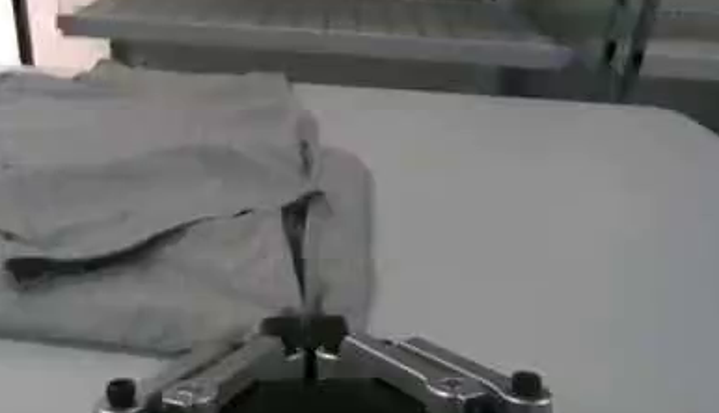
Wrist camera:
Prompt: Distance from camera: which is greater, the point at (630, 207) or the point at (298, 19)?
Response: It's the point at (298, 19).

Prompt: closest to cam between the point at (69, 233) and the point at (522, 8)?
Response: The point at (69, 233) is nearer.

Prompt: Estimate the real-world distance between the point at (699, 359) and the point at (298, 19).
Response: It's about 98.9 cm.

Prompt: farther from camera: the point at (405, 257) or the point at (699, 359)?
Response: Probably the point at (405, 257).

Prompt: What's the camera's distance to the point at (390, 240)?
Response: Roughly 33.6 cm from the viewpoint.

